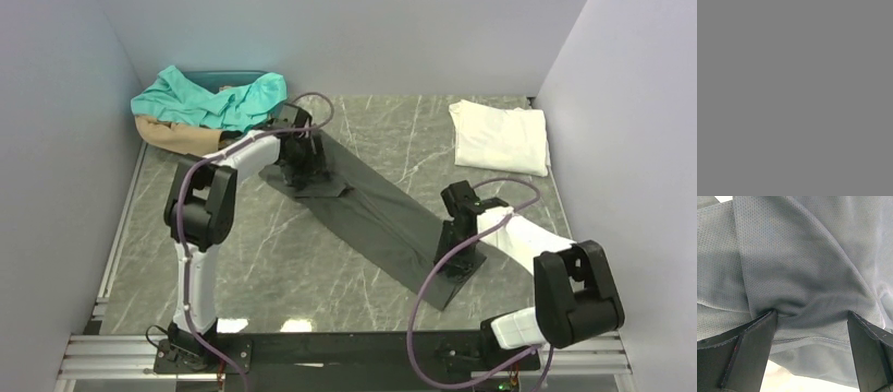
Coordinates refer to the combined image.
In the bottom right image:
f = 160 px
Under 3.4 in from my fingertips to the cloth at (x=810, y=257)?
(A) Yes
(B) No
(A) Yes
